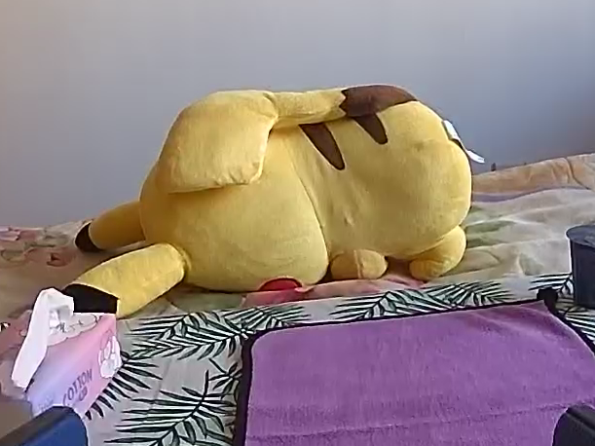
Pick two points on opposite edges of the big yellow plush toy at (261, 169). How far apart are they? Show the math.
Actual size ≈ 21.9 cm
Edges: (252, 91), (274, 280)
Apparent size = √((274 − 252)² + (280 − 91)²) = 190 px
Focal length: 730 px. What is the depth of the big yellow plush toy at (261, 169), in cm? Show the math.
Distance = focal length × actual size ÷ apparent size = 730 × 21.9 ÷ 190 = 84.1 cm
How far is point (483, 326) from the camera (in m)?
0.632
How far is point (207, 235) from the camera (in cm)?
78.2
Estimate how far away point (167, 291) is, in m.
0.811
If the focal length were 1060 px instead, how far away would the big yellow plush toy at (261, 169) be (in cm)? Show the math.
Distance = focal length × actual size ÷ apparent size = 1060 × 21.9 ÷ 190 = 122.2 cm
